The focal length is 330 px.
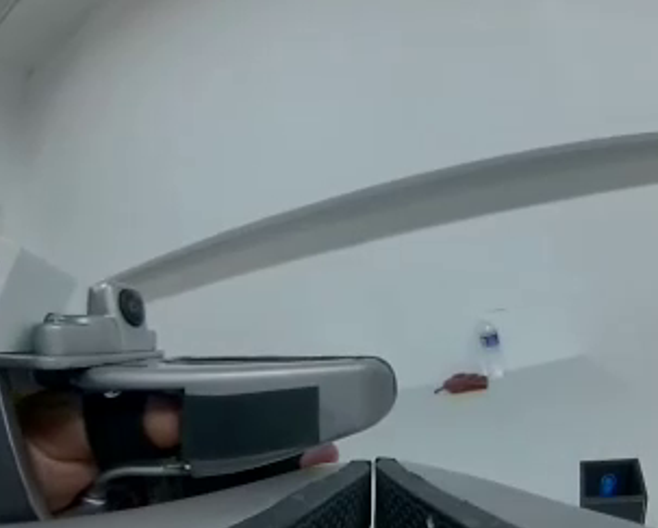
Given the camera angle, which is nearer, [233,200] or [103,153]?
[233,200]

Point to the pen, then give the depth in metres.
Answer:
(609, 485), 0.245 metres

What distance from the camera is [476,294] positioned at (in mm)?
997

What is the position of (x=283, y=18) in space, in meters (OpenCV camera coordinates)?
(-0.174, -0.866, 1.038)

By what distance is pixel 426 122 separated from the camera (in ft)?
2.960

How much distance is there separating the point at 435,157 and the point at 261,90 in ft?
2.035

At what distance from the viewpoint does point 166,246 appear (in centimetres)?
118.7

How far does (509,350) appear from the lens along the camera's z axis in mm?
968

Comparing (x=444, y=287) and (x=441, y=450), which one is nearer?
(x=441, y=450)

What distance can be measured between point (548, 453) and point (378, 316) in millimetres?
675

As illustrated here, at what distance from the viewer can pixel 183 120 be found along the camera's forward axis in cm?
115.9

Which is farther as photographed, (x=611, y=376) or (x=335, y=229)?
(x=335, y=229)

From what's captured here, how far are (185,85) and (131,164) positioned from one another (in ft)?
1.239

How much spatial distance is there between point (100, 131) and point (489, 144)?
1563 mm

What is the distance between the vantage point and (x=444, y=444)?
66.3 cm

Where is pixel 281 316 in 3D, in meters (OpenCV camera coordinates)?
(-0.177, 0.190, 1.194)

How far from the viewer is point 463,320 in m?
1.010

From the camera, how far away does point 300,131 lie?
3.336ft
